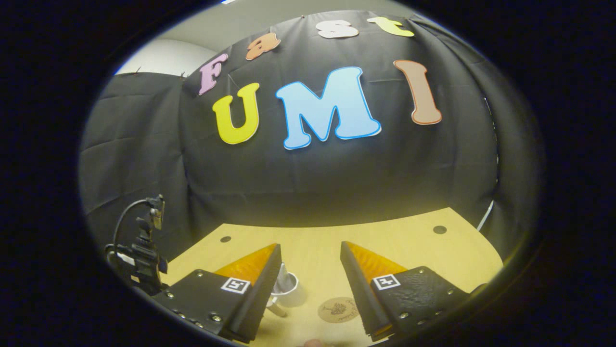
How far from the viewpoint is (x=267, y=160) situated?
2.089ft

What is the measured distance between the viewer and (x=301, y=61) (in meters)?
0.472

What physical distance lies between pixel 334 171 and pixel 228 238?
55.1 centimetres

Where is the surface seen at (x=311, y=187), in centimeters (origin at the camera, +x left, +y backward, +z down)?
(-1.2, -60.3, 4.3)

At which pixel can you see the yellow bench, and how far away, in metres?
(418, 246), 0.341 metres

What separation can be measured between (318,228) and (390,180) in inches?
13.93

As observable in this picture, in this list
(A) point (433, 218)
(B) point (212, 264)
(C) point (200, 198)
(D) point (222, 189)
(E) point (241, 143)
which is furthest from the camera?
(C) point (200, 198)

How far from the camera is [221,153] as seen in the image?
2.280ft

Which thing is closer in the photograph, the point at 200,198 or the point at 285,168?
the point at 285,168

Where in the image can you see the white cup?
[294,292]

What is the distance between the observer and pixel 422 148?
1.411 feet

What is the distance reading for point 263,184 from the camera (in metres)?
0.668

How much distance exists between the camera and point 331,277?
0.327 metres

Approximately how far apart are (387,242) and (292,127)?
0.578 m

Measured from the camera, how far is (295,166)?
0.602 metres

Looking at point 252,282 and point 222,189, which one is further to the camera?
point 222,189

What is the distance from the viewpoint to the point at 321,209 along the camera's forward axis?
61.9 cm

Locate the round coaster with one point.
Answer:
(338,309)

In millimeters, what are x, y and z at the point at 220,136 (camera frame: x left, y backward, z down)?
(460, -682, -244)

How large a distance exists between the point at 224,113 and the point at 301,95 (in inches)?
16.87
